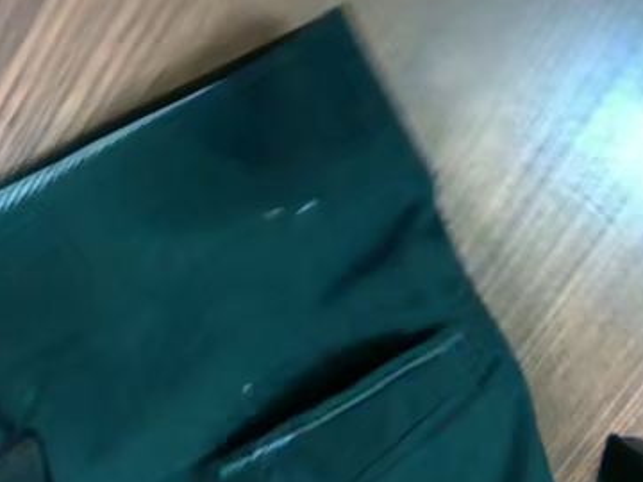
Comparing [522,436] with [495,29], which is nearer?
[495,29]

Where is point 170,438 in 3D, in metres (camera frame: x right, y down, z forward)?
(-0.046, 0.060, 0.177)

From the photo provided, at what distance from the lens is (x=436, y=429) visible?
190 mm

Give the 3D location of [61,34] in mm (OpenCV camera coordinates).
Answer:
(-67, -54, 152)

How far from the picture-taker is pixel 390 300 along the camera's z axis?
0.181 m

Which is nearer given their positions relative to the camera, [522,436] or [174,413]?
[174,413]

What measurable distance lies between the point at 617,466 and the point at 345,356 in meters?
0.102

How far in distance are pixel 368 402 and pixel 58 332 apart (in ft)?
0.314

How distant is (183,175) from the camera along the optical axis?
0.531 feet

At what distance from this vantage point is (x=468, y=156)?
17.4 centimetres

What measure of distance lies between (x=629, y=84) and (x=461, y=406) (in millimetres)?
115

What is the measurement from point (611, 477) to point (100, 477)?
0.481 feet

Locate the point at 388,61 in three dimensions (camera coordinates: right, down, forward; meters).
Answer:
(0.019, -0.051, 0.165)

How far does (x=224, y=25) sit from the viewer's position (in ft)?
0.515

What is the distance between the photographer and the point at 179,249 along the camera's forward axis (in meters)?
0.166

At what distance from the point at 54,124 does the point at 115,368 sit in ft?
0.234

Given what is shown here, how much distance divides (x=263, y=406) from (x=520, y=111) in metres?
0.120

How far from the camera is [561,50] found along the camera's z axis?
171mm

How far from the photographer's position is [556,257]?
0.186 m

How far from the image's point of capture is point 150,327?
170 mm

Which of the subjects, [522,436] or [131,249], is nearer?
[131,249]
